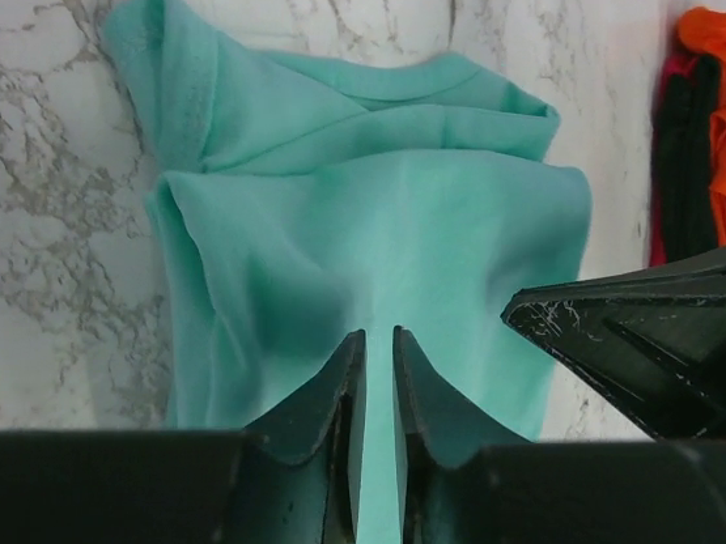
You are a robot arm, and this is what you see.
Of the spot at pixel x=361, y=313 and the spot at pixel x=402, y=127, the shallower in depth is the spot at pixel x=361, y=313.
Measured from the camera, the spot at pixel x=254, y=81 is 15.9 centimeters away.
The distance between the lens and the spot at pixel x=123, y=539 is 3.0 centimeters.
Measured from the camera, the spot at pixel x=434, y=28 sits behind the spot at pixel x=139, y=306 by 6.8 centimeters.
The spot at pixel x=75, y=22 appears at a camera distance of 14.7 centimeters.
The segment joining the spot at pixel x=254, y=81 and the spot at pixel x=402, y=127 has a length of 6.9 centimeters.
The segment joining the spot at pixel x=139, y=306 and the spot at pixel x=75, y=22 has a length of 8.5 centimeters.
